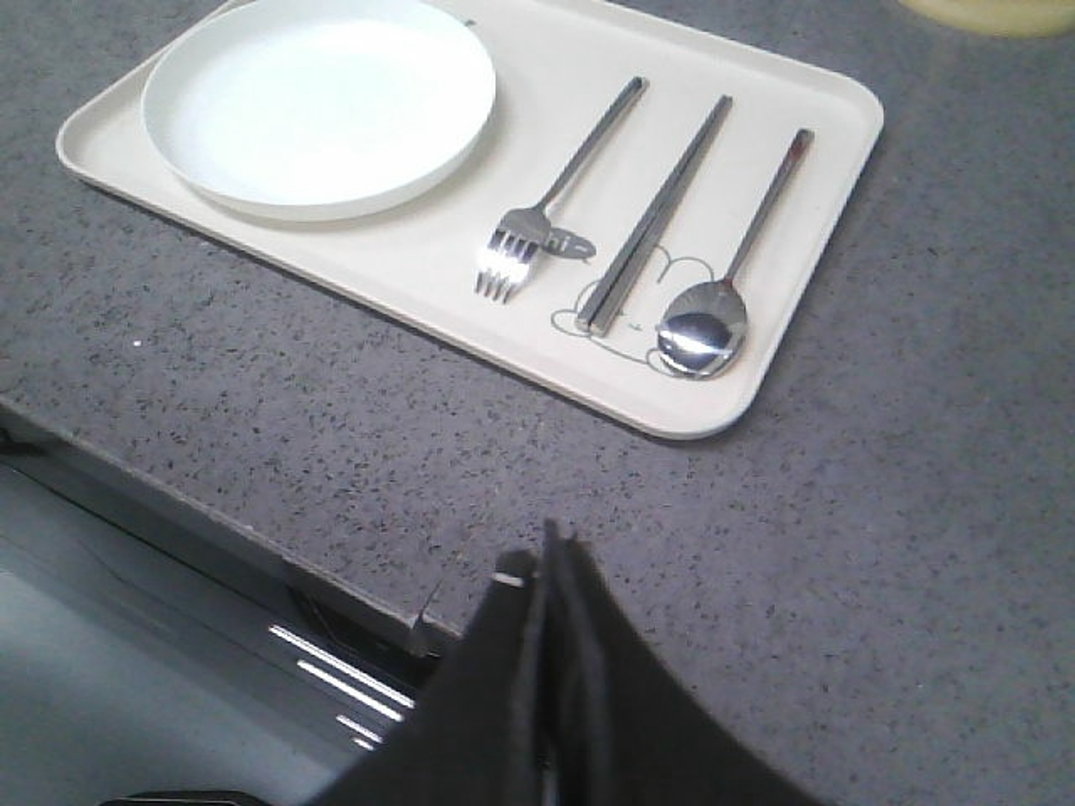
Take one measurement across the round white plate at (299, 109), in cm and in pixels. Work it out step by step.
Actual size: about 17.9 cm
Edges: (143, 110), (489, 110)
Size in the image = 489 - 143 = 346 px
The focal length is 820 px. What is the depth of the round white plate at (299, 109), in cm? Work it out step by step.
Depth = focal length * actual size / size in the image = 820 * 17.9 / 346 = 42.4 cm
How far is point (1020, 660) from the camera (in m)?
0.29
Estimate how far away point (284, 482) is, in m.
0.33
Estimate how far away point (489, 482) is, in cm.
33.3
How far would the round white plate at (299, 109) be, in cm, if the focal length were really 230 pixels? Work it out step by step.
Depth = focal length * actual size / size in the image = 230 * 17.9 / 346 = 11.9 cm
